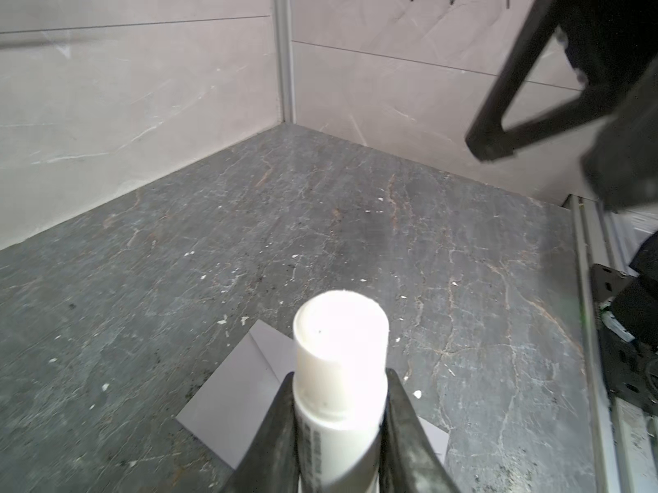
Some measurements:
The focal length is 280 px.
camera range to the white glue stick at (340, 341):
6 cm
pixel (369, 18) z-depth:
57 cm
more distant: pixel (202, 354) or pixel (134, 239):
pixel (134, 239)
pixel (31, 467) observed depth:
24 cm
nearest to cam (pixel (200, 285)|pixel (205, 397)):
pixel (205, 397)
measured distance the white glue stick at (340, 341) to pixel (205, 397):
27 cm
